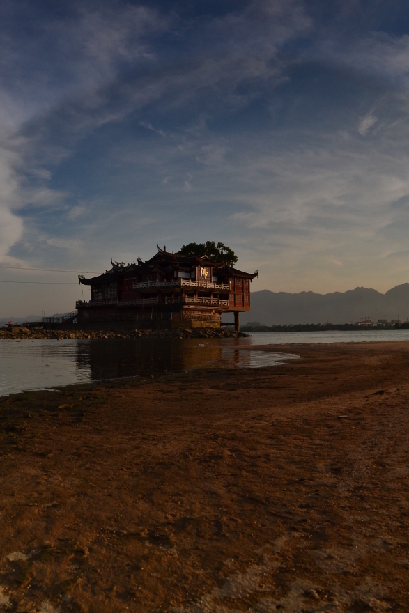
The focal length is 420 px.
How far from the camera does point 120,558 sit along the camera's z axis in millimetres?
3292

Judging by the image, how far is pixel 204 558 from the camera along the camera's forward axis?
10.9ft

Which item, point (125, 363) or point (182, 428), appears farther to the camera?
point (125, 363)

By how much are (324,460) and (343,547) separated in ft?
7.15

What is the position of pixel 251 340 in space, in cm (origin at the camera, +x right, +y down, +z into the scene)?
(535, 403, 4893)

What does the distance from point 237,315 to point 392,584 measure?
2621 inches

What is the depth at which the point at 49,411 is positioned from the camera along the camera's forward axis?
8848 mm

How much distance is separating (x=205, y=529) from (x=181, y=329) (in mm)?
48633

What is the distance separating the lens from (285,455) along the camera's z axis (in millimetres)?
5803

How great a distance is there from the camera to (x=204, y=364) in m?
19.1

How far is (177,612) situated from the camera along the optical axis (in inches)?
105

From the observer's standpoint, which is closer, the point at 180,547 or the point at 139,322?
the point at 180,547

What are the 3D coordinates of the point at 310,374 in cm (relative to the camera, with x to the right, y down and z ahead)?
(374, 242, 1509)

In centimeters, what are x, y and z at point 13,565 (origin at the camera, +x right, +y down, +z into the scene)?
(-145, 198, 318)

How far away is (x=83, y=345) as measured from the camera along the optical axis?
3642 cm

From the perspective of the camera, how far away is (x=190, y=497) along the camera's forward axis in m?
4.47

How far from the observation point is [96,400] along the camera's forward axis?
10150 millimetres

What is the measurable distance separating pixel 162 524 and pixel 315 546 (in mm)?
1333

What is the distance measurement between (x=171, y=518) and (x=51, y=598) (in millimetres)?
1357

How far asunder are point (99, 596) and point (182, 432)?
4.28m

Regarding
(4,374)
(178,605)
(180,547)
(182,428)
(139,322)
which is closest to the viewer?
(178,605)

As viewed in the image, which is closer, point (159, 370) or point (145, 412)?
point (145, 412)

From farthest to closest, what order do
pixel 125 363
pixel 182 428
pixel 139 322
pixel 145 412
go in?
pixel 139 322
pixel 125 363
pixel 145 412
pixel 182 428
